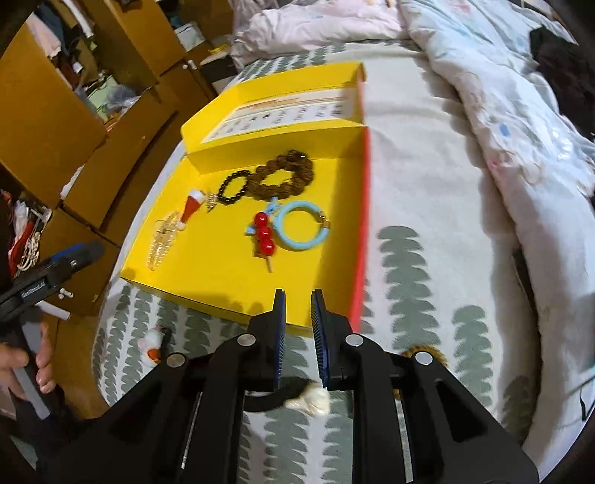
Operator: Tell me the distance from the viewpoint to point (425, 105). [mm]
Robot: 316 millimeters
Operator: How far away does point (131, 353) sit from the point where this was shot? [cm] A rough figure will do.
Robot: 27 centimeters
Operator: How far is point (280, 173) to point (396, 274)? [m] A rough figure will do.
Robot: 0.22 meters
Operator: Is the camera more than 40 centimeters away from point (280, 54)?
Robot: Yes
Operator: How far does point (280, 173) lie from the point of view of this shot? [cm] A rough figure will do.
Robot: 34 centimeters
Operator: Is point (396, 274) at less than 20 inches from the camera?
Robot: Yes
